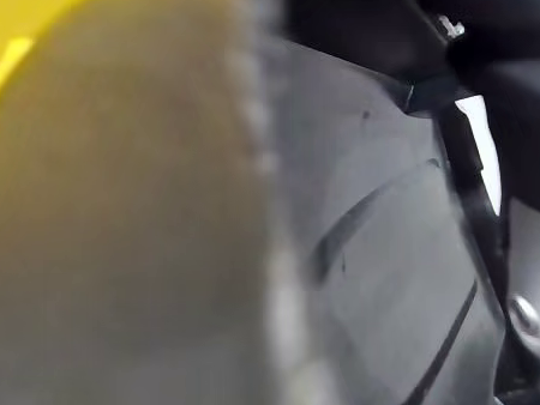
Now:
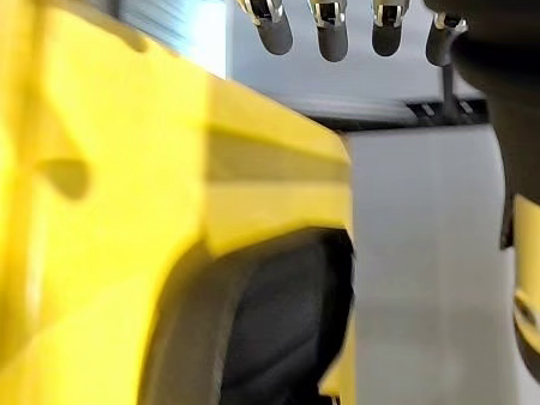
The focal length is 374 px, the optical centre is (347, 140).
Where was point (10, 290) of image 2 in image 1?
out of view
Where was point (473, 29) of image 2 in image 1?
on the gripper
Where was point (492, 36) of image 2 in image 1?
on the gripper
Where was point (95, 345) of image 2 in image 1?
out of view
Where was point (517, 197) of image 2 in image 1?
on the gripper
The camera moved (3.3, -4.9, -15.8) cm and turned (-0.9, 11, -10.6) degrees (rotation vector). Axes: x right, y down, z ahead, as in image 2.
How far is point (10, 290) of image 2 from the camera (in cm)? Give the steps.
In image 1: out of view, so can't triangulate
Depth ≈ 8.2 cm
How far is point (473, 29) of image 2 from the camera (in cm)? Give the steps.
In image 1: it moves with the camera, so can't triangulate
Depth ≈ 6.3 cm
